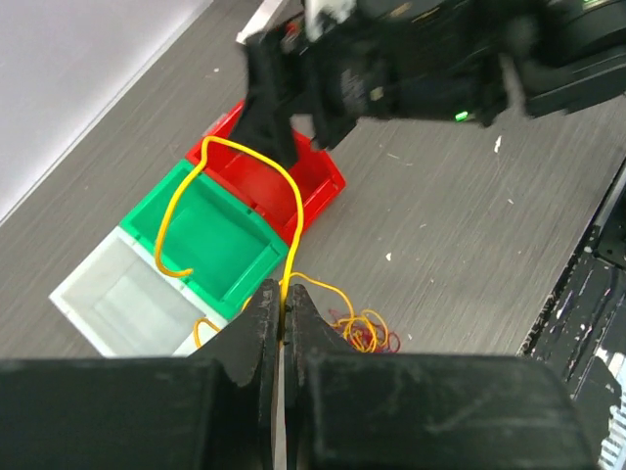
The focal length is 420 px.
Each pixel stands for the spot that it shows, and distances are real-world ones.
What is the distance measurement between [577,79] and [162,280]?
51.3cm

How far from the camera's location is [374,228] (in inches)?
23.22

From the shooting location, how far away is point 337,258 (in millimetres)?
576

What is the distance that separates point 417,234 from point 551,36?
0.37 metres

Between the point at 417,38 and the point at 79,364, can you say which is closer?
the point at 79,364

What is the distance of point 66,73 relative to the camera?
1.993 ft

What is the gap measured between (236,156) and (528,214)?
1.376 feet

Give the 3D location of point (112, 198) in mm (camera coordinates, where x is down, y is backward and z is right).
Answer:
(-56, -627, -306)

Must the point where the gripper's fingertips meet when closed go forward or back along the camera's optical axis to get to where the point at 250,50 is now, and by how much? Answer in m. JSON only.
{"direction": "forward", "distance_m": 0.127}

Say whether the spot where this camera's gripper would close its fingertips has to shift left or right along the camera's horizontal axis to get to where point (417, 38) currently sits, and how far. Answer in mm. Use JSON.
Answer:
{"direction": "right", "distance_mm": 66}

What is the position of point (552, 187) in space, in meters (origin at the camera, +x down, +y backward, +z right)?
(-0.065, -0.597, 0.327)

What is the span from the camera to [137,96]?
69.1 cm

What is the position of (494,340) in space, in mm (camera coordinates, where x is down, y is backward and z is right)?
(129, -531, 222)

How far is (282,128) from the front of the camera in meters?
0.32

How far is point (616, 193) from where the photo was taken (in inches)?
23.22

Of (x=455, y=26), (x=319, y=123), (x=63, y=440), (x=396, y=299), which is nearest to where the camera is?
(x=63, y=440)

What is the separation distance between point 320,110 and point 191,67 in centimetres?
49.6

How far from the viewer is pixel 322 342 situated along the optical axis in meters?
0.09

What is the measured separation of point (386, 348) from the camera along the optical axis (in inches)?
20.95

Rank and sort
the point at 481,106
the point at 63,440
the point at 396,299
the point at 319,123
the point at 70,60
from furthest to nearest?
the point at 70,60 > the point at 396,299 > the point at 319,123 > the point at 481,106 > the point at 63,440

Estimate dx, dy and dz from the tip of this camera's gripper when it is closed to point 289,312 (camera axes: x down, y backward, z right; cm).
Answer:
(0.2, 3.9, 0.6)

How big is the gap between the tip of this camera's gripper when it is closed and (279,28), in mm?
203

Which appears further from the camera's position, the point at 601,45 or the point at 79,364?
the point at 601,45

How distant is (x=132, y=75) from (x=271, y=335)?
29.08 inches

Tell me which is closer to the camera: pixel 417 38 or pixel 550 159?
pixel 417 38

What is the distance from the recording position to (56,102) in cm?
61.7

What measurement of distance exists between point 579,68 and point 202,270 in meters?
0.47
